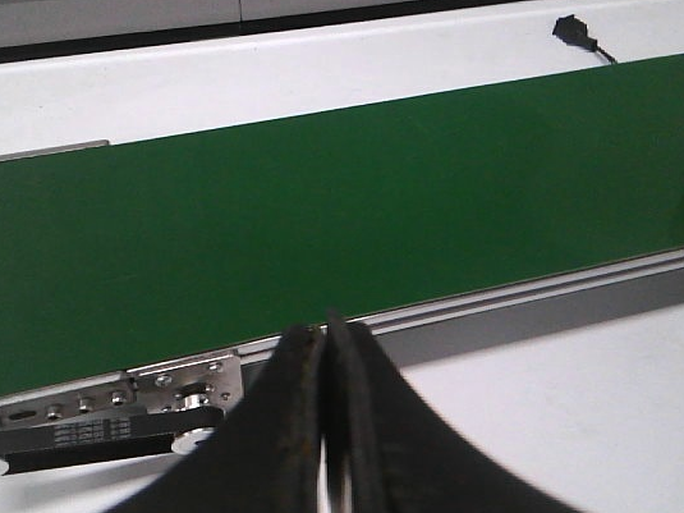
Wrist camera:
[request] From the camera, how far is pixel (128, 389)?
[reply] 0.296 metres.
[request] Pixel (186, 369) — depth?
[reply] 0.303 metres.
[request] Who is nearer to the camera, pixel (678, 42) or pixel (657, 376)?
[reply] Pixel (657, 376).
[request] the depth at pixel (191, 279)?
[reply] 0.324 metres.
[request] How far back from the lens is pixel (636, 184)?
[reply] 0.374 metres.
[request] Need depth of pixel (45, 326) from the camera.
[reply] 0.305 metres.
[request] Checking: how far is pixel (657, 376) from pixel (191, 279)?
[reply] 0.276 metres.
